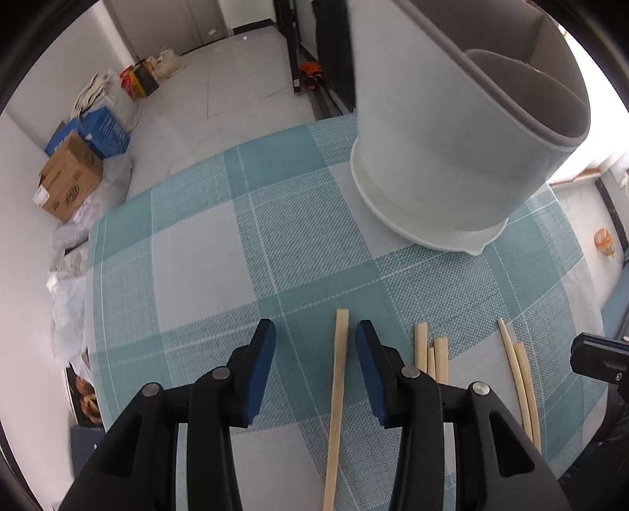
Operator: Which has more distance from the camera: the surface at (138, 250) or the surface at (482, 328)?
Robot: surface at (138, 250)
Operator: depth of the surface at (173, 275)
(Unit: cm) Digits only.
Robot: 13.9
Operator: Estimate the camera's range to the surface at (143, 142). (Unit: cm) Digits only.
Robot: 79.7
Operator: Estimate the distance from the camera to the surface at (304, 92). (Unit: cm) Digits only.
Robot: 78.5
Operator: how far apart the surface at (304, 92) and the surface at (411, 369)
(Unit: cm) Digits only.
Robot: 102.5
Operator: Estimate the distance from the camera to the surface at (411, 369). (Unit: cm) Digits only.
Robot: 8.1
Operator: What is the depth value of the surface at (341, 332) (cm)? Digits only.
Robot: 12.3
